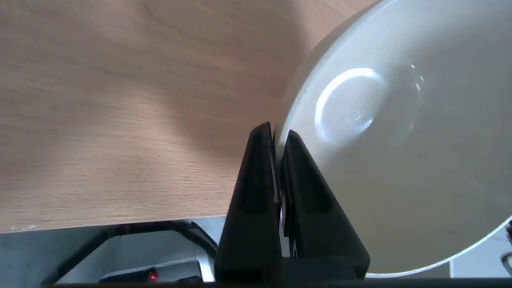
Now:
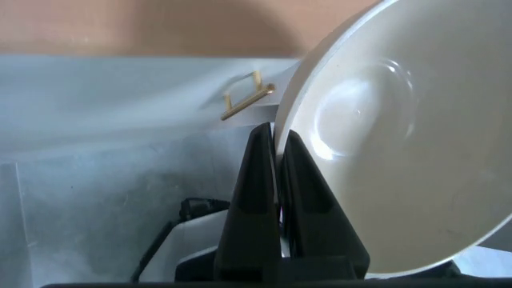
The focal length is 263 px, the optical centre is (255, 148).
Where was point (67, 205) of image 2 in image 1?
out of view
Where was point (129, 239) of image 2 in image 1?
[49, 244]
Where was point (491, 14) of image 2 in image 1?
out of view
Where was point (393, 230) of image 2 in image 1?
out of view
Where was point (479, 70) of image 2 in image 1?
out of view
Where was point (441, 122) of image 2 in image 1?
out of view
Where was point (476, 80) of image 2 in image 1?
out of view
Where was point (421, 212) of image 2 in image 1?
out of view
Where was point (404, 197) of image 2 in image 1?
out of view
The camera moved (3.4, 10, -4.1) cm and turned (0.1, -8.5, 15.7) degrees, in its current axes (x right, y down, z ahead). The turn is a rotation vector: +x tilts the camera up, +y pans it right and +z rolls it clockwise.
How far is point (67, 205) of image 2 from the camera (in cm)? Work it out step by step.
Same point in image 1: out of view, so can't triangulate
Depth by eye ≈ 71.1 cm
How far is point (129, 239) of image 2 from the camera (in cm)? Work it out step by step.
Same point in image 1: (49, 244)
Lens distortion: small
With the camera's turn undone = (49, 244) rotated by (-0.1, 8.5, -15.7) degrees = (135, 279)
Parallax in y = 279 - 239 = 40 px
Pixels from centre = 279 - 148 = 131 px
Depth = (focal length * move down - pixels from centre * move ahead) / parallax = (263 * 10 - 131 * (-4.1)) / 40 = (2630 - (-537.1)) / 40 = 3167.1 / 40 = 79.2 cm
